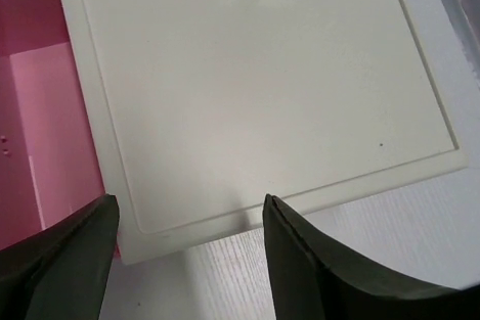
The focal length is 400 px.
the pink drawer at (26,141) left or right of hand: Left
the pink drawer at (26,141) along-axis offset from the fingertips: 3 inches
